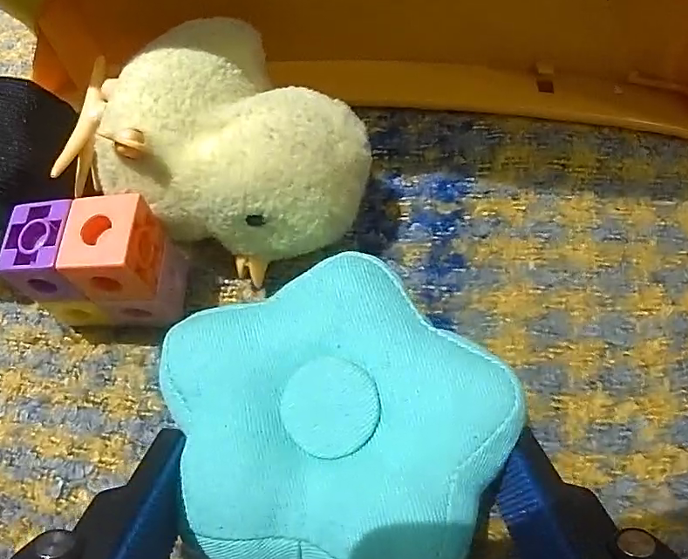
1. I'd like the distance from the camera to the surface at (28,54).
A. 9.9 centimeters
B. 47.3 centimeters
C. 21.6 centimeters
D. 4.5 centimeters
C
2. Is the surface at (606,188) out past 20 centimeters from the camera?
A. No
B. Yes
A
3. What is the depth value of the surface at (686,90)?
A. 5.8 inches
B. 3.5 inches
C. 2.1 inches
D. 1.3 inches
A
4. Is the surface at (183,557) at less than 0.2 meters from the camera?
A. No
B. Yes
B
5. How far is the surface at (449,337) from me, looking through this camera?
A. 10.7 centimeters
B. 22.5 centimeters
A
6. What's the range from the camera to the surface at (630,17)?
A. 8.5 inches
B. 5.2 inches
B
